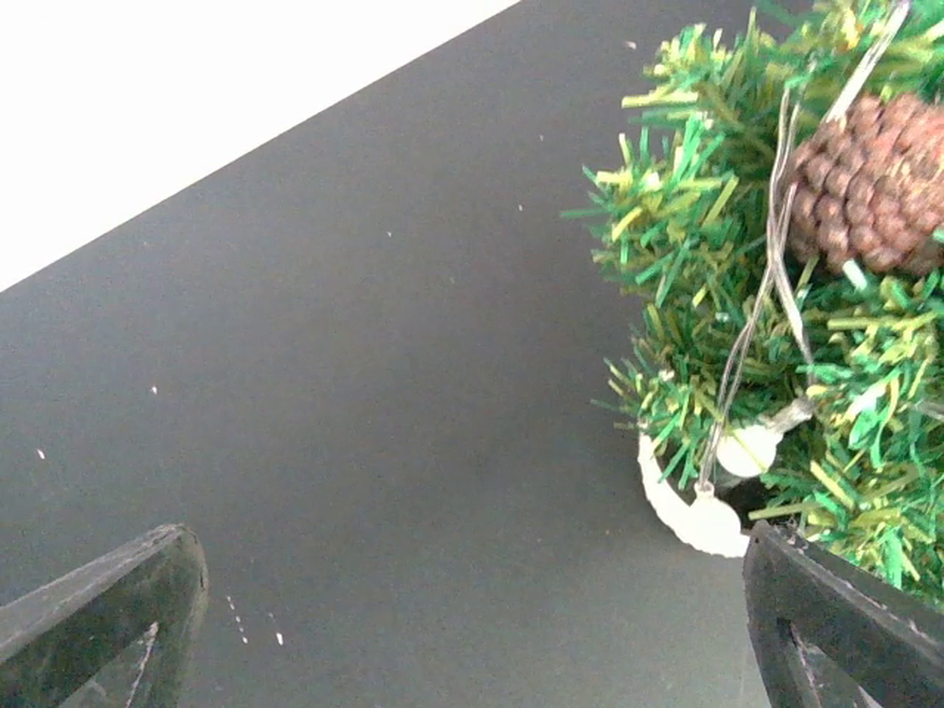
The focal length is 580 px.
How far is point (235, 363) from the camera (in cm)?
42.4
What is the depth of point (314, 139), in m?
0.538
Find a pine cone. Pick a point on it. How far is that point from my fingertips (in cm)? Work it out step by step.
Where the fingertips would meet: at (477, 557), depth ≈ 9.6 cm
Pine cone: at (866, 176), depth ≈ 11.6 cm
Ahead = object depth − fingertip depth = 11.6 − 9.6 = 2.0 cm
Right of the fingertips ≈ 7.8 cm
Down from the fingertips ≈ -7.0 cm
Straight-line distance = √(ahead² + right² + down²) = √(2.0² + 7.8² + (-7.0)²) = 10.7 cm
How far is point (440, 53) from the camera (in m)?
0.579
